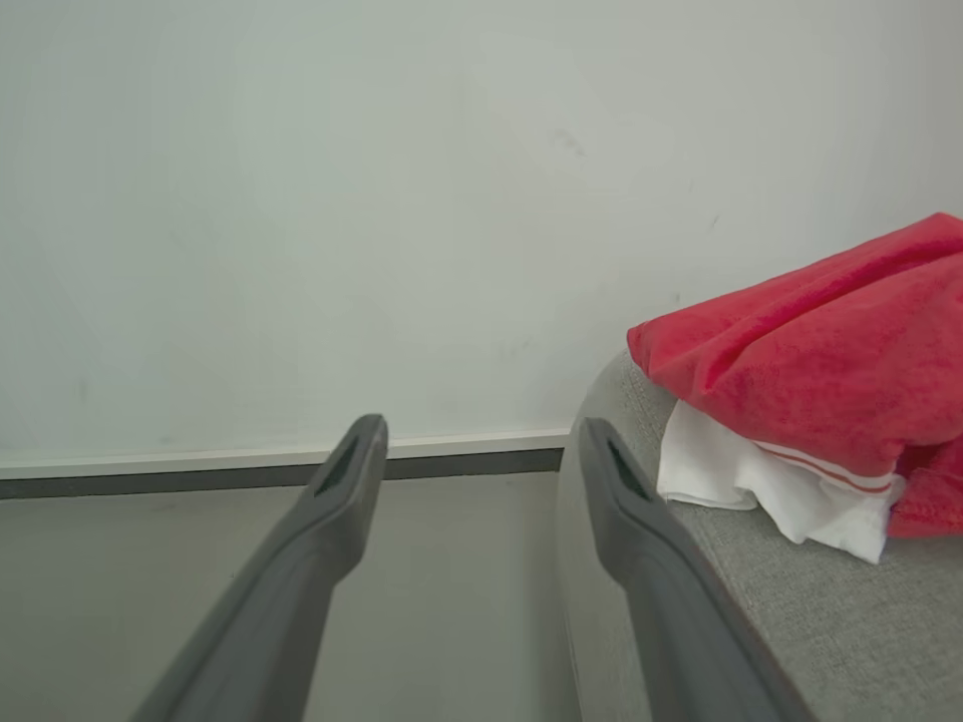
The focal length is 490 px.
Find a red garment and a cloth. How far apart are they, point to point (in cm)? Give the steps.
Red garment: pixel (925, 357), depth ≈ 14.4 cm
Cloth: pixel (719, 472), depth ≈ 21.6 cm
Gap across the image ≈ 5.4 cm
Depth gap = 21.6 - 14.4 = 7.2 cm
Straight-line distance = √(gap across the image² + depth gap²) = √(5.4² + 7.2²) = 9.0 cm
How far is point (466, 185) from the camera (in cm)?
49.8
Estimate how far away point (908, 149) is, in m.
0.47
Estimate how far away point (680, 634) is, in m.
0.06
